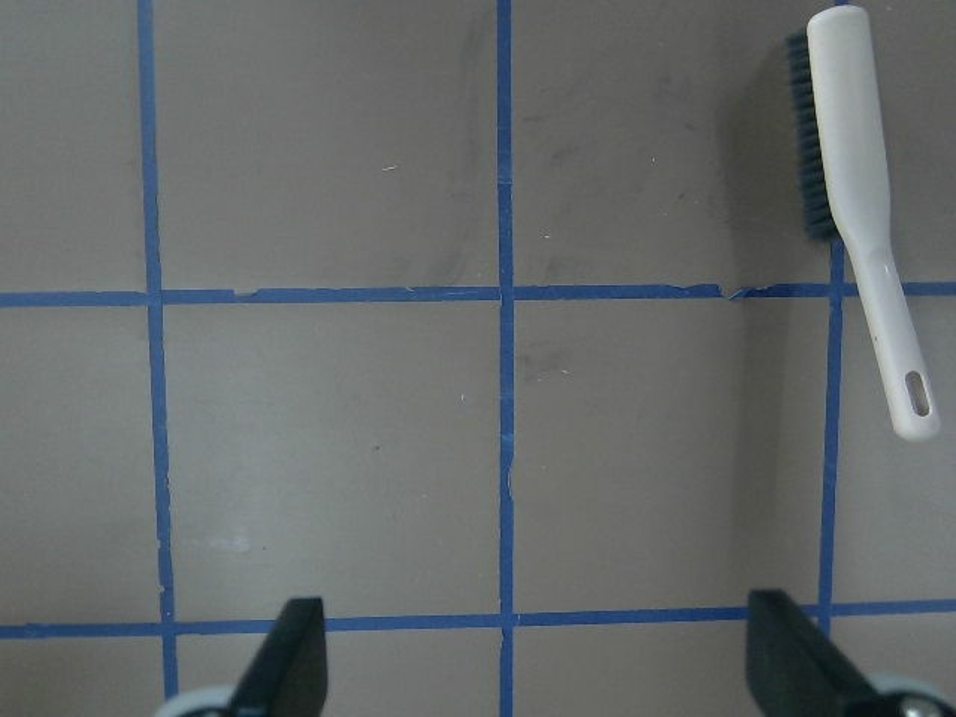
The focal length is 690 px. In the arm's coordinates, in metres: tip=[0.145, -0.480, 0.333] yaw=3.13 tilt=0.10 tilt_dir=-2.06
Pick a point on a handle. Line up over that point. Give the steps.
Handle: pixel (914, 417)
Spot straight below the gripper: (481, 434)
Error right in the image ≈ 0.258 m
Error up in the image ≈ 0.015 m
Image right, in the arm's axes = (cos(yaw), sin(yaw)) = (cos(3.13), sin(3.13)) = (-1.000, 0.012)
Image up, in the arm's axes = (-sin(yaw), cos(yaw)) = (-0.012, -1.000)
Move = error right × image right + error up × image up = 0.258 × (-1.000, 0.012) + 0.015 × (-0.012, -1.000) = (-0.258, -0.012) m
Target = tip + move = (0.145, -0.480) + (-0.258, -0.012) = (-0.113, -0.492) m
Distance to move = √((-0.258)² + (-0.012)²) = 0.258 m
Lined up already (within 0.02 m)? 0.258 ≥ 0.02, so no
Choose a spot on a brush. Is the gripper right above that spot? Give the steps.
Brush: pixel (844, 175)
Spot straight below the gripper: (481, 434)
Error right in the image ≈ 0.231 m
Error up in the image ≈ 0.167 m
Image right, in the arm's axes = (cos(yaw), sin(yaw)) = (cos(3.13), sin(3.13)) = (-1.000, 0.012)
Image up, in the arm's axes = (-sin(yaw), cos(yaw)) = (-0.012, -1.000)
Move = error right × image right + error up × image up = 0.231 × (-1.000, 0.012) + 0.167 × (-0.012, -1.000) = (-0.233, -0.164) m
Target = tip + move = (0.145, -0.480) + (-0.233, -0.164) = (-0.088, -0.644) m
Distance to move = √((-0.233)² + (-0.164)²) = 0.285 m
Lined up (within 0.02 m)? 0.285 ≥ 0.02, so no
